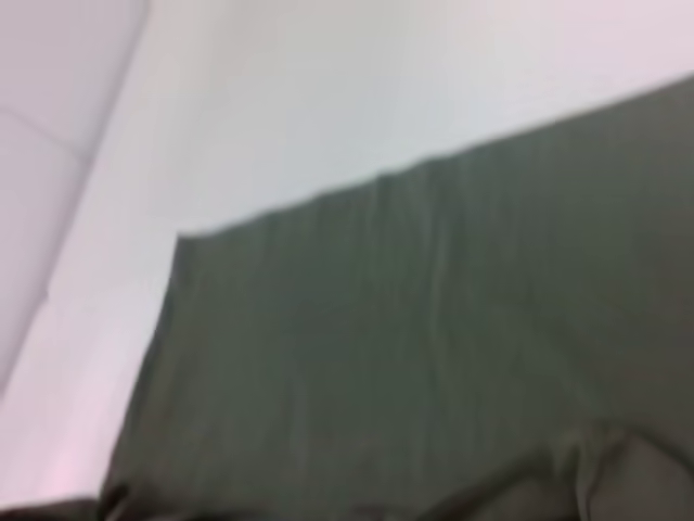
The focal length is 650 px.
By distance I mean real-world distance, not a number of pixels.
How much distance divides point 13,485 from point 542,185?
66.2 cm

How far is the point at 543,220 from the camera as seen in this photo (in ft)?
1.272

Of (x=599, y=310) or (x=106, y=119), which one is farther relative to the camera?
(x=106, y=119)

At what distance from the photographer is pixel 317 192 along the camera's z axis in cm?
56.1

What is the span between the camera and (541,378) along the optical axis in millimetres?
345

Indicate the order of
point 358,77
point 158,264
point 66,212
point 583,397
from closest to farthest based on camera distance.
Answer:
1. point 583,397
2. point 358,77
3. point 158,264
4. point 66,212

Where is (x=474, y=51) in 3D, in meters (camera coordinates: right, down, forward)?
(0.091, -0.159, 0.496)

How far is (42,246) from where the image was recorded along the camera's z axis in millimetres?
949

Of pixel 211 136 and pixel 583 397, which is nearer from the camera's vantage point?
pixel 583 397

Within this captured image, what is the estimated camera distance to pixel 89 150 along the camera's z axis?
40.14 inches

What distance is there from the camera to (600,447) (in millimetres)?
306

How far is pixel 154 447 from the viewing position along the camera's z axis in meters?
0.559

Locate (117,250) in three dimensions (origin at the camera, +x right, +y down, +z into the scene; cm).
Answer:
(-28.9, -1.6, 80.8)

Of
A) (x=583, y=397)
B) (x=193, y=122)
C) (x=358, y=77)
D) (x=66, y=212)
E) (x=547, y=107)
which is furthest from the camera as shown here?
(x=66, y=212)

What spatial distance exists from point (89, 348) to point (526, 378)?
0.555 m

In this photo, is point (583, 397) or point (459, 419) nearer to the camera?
point (583, 397)

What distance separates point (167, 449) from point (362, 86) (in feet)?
1.153

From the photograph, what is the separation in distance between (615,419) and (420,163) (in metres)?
0.239

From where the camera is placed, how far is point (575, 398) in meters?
0.328

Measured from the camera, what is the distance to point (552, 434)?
32.8 cm

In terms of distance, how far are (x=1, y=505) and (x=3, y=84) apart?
570 millimetres

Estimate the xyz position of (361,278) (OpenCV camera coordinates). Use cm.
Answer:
(0.6, 1.1, 47.5)

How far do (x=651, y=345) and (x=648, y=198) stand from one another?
0.270 ft
